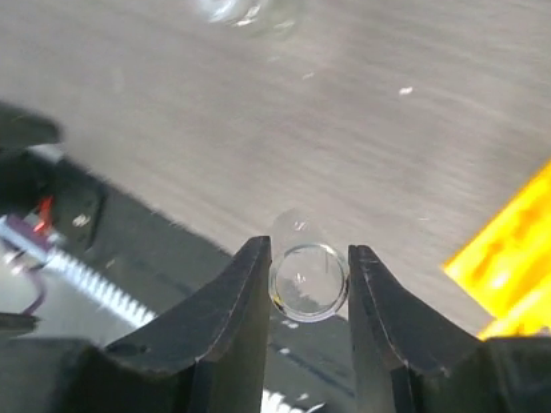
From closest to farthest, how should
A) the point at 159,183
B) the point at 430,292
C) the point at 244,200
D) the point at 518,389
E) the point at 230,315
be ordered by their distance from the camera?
the point at 518,389, the point at 230,315, the point at 430,292, the point at 244,200, the point at 159,183

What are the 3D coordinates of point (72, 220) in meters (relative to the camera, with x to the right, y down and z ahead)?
(-0.211, 0.014, 0.565)

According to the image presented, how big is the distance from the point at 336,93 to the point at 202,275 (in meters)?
0.212

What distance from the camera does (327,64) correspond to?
1.320ft

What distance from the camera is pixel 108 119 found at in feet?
1.712

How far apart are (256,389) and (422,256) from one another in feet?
0.990

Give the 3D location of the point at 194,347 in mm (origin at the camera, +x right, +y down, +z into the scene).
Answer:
(-11, 20, 76)

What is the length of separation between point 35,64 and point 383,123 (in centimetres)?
38.1

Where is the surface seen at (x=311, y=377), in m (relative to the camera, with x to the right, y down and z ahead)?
(0.032, 0.150, 0.459)

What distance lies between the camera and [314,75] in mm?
410

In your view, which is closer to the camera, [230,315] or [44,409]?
[44,409]

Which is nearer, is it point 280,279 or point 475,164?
point 280,279

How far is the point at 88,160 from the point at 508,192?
40.2cm

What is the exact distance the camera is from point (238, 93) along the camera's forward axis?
44.6cm

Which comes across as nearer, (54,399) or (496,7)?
(54,399)

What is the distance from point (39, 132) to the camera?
0.259 meters

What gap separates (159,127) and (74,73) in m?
0.117

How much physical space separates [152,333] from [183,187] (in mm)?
416

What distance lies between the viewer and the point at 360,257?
4.95 inches

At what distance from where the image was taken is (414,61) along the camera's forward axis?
0.370 meters

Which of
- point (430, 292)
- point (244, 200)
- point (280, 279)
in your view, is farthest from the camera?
point (244, 200)

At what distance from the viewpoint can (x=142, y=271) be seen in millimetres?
535

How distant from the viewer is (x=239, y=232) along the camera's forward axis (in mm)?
471
